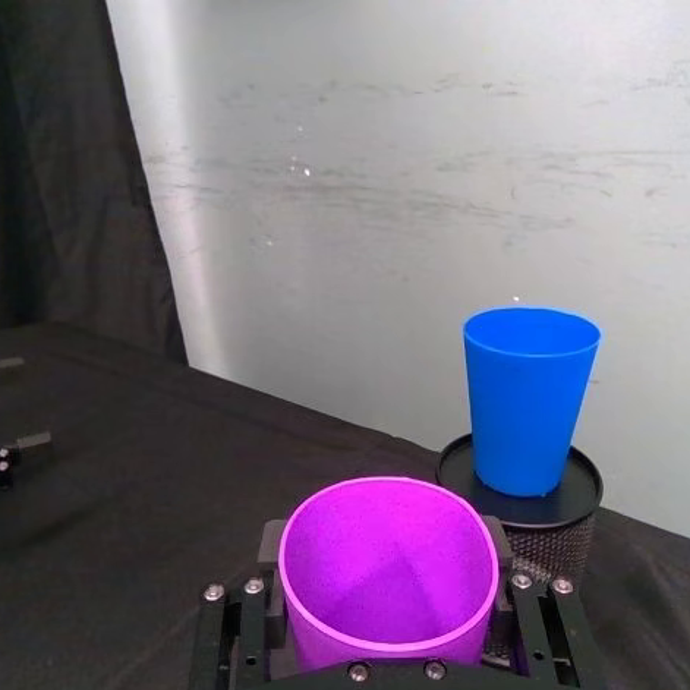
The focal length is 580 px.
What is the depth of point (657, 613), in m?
0.330
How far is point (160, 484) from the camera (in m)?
0.466
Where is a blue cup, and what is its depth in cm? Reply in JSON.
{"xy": [519, 381], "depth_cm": 25.3}
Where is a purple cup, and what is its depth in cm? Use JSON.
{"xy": [388, 560], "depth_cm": 16.6}
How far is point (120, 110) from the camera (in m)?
0.839
